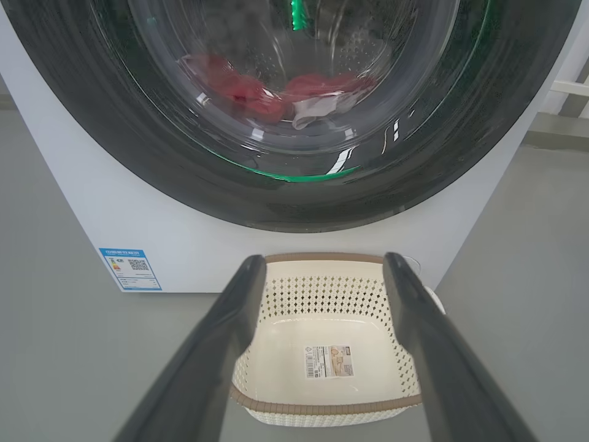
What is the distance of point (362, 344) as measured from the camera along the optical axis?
20.07 inches

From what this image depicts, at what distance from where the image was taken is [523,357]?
0.520 meters

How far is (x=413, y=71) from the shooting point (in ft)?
1.117

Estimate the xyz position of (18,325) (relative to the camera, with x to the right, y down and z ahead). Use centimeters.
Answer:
(-45.5, 17.2, 51.0)

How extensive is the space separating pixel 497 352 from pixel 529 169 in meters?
0.923

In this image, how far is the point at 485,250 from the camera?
732 mm

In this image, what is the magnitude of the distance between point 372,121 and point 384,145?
3.6cm

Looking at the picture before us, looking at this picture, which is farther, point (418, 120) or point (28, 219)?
point (28, 219)

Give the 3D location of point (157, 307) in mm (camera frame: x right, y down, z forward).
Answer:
(-244, 156, 553)

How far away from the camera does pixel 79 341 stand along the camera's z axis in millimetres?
497

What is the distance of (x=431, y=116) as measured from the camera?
33.2cm

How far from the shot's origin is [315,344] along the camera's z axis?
509 millimetres

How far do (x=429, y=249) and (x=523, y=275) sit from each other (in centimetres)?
38.0

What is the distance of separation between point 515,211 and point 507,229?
0.400 feet

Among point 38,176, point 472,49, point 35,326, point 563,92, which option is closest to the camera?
point 472,49

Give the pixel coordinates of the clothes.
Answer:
[250,98]

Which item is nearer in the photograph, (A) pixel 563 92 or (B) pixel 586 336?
(B) pixel 586 336

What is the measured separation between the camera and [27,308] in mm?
532
